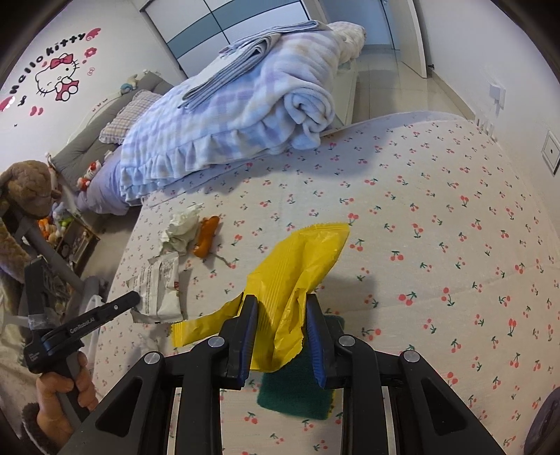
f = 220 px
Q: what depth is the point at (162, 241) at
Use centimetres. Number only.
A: 28.0
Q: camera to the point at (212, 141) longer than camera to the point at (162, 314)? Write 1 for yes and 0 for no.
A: 1
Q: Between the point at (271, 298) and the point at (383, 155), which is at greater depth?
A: point at (383, 155)
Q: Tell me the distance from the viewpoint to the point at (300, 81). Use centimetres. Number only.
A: 20.0
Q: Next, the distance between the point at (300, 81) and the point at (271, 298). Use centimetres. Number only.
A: 24.0
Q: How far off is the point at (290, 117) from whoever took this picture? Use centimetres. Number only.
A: 26.2
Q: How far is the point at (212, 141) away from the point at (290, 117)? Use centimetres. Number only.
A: 13.4
